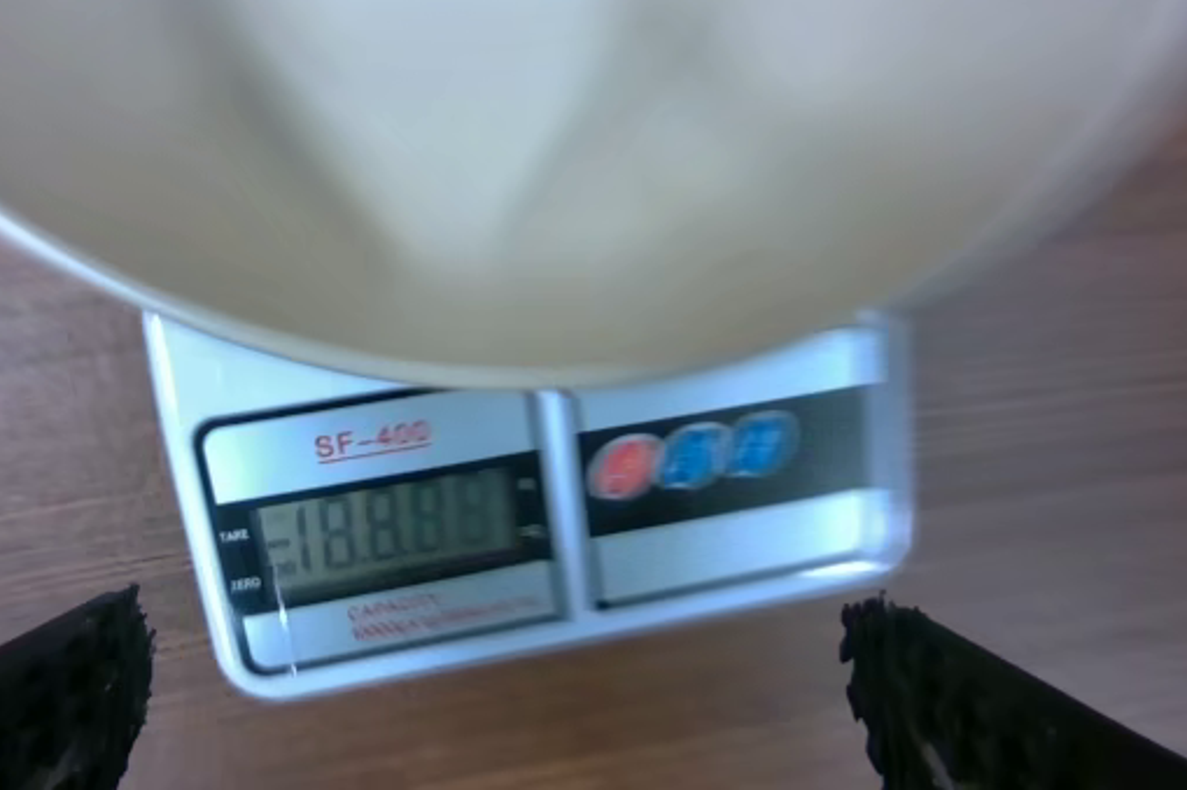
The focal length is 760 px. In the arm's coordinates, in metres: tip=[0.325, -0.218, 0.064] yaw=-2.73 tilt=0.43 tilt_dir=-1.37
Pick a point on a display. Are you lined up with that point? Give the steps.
Display: at (390, 532)
Spot straight below the gripper: (483, 528)
Error right in the picture ≈ -0.019 m
Error up in the picture ≈ -0.001 m
Picture right, in the arm's axes = (cos(yaw), sin(yaw)) = (cos(-2.73), sin(-2.73)) = (-0.916, -0.400)
Picture up, in the arm's axes = (-sin(yaw), cos(yaw)) = (0.400, -0.916)
Move = error right * picture right + error up * picture up = -0.019 * (-0.916, -0.400) + (-0.001) * (0.400, -0.916) = (0.017, 0.009) m
New position = tip + move = (0.325, -0.218) + (0.017, 0.009) = (0.342, -0.209) m
Distance to move = sqrt(0.017^2 + 0.009^2) = 0.019 m
Lined up (within 0.02 m)? 0.019 < 0.02, so yes
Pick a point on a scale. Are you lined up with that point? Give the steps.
Scale: at (749, 532)
Spot straight below the gripper: (483, 528)
Error right in the picture ≈ 0.058 m
Error up in the picture ≈ -0.002 m
Picture right, in the arm's axes = (cos(yaw), sin(yaw)) = (cos(-2.73), sin(-2.73)) = (-0.916, -0.400)
Picture up, in the arm's axes = (-sin(yaw), cos(yaw)) = (0.400, -0.916)
Move = error right * picture right + error up * picture up = 0.058 * (-0.916, -0.400) + (-0.002) * (0.400, -0.916) = (-0.054, -0.021) m
New position = tip + move = (0.325, -0.218) + (-0.054, -0.021) = (0.271, -0.239) m
Distance to move = sqrt((-0.054)^2 + (-0.021)^2) = 0.058 m
Lined up (within 0.02 m)? 0.058 >= 0.02, so no
